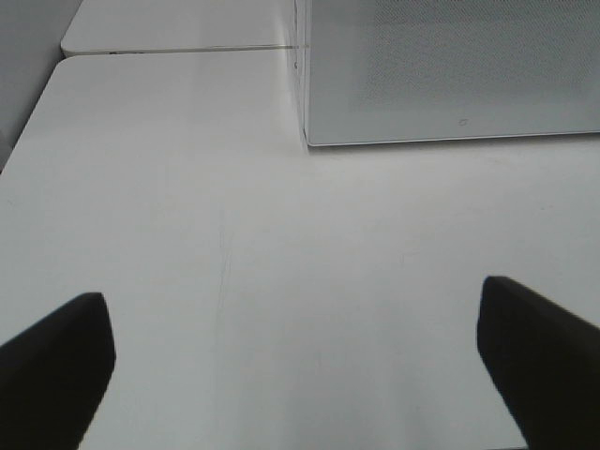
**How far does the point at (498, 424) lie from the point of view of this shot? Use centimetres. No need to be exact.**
approx. 34 centimetres

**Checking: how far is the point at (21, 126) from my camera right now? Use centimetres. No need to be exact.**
approx. 61 centimetres

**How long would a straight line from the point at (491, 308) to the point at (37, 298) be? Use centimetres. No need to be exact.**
approx. 42 centimetres

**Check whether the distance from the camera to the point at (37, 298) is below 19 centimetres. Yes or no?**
no

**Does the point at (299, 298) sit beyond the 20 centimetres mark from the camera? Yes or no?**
yes

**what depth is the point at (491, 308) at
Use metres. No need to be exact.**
approx. 0.11 metres

